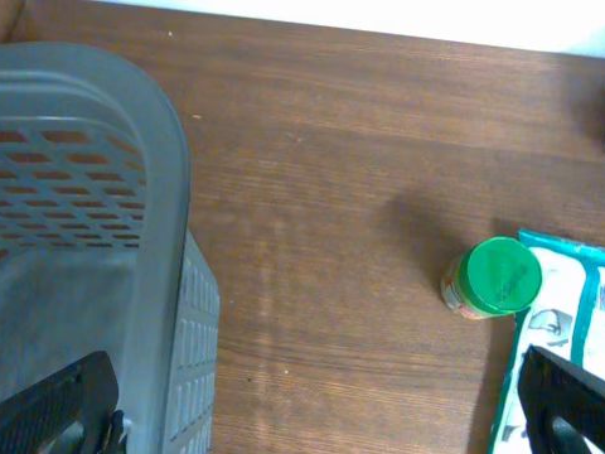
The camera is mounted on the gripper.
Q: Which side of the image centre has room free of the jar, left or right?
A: left
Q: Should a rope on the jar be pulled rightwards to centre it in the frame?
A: no
